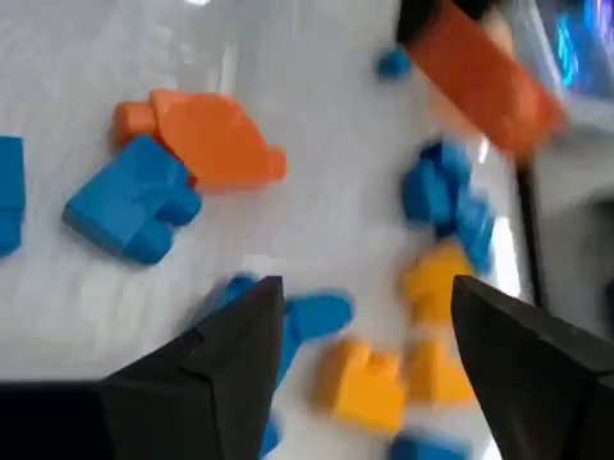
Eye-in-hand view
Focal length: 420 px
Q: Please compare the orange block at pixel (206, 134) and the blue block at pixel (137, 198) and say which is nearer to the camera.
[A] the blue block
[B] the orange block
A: A
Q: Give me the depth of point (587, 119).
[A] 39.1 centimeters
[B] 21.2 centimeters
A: A
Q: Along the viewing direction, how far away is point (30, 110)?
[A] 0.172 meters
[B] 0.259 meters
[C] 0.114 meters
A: B
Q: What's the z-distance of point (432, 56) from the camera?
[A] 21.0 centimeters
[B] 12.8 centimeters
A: A
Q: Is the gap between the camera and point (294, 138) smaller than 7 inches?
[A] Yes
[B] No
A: B
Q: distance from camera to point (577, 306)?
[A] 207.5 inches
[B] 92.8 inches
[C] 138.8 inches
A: B
